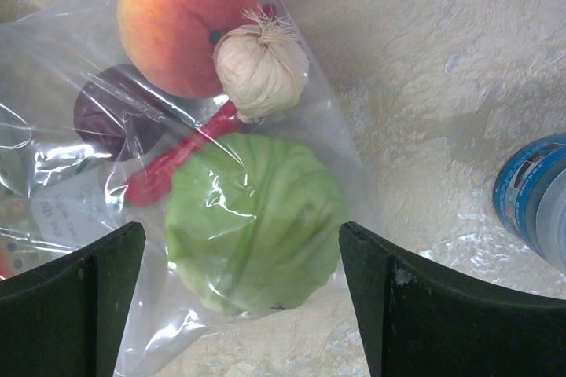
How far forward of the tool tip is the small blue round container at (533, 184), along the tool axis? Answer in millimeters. 16 millimeters.
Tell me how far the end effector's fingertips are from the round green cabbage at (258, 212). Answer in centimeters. 1.3 centimeters.
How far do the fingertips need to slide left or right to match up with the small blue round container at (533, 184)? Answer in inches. Right: 5.2 inches.
